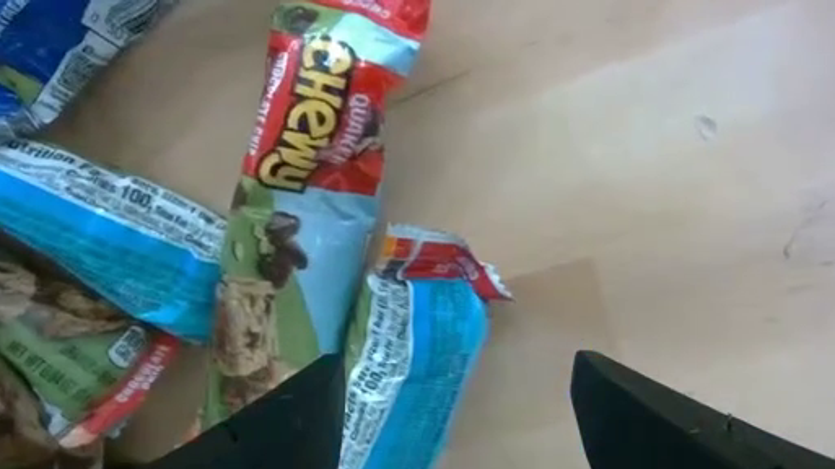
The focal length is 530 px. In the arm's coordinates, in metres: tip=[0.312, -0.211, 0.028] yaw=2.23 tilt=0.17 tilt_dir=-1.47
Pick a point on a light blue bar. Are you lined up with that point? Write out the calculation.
Light blue bar: at (415, 367)
Spot straight below the gripper: (475, 348)
Error right in the image ≈ -0.013 m
Error up in the image ≈ -0.004 m
Image right, in the arm's axes = (cos(yaw), sin(yaw)) = (cos(2.23), sin(2.23)) = (-0.612, 0.790)
Image up, in the arm's axes = (-sin(yaw), cos(yaw)) = (-0.790, -0.612)
Move = error right × image right + error up × image up = -0.013 × (-0.612, 0.790) + (-0.004) × (-0.790, -0.612) = (0.011, -0.008) m
Target = tip + move = (0.312, -0.211) + (0.011, -0.008) = (0.323, -0.219) m
Length of the move = √(0.011² + (-0.008)²) = 0.014 m
Lined up (within 0.02 m)? 0.014 < 0.02, so yes
